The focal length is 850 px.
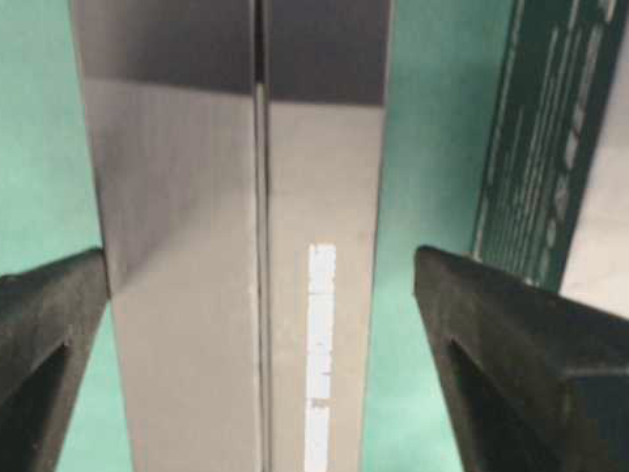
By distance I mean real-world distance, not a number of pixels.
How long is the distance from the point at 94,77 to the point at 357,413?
0.084 m

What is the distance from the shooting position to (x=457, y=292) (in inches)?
5.22

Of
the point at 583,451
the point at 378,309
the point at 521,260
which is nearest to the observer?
the point at 583,451

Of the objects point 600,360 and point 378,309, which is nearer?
point 600,360

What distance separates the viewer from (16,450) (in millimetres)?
120

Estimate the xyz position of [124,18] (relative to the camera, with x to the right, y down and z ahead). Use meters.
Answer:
(-0.029, -0.034, 0.130)

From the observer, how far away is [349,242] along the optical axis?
0.498ft

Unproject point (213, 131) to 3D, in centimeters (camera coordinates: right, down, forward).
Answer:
(-1.7, -1.7, 13.9)

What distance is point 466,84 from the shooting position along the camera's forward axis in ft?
0.783

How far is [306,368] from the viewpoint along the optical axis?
0.166 meters

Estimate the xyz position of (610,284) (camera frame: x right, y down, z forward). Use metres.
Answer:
(0.055, 0.009, 0.162)

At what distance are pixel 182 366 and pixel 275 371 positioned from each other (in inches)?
0.72

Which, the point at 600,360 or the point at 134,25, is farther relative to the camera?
the point at 134,25

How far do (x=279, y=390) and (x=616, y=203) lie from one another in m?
0.072

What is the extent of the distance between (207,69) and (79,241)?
0.149 meters

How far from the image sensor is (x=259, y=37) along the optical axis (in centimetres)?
13.2

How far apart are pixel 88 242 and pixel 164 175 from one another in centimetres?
13.4

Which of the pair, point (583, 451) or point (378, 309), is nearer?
point (583, 451)

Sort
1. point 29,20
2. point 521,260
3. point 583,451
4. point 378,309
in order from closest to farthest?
point 583,451 < point 521,260 < point 29,20 < point 378,309

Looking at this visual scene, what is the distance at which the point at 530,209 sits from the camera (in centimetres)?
19.0

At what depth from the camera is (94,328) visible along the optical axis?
5.76 inches

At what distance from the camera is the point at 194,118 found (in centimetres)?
13.8

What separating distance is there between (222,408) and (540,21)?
0.357 feet
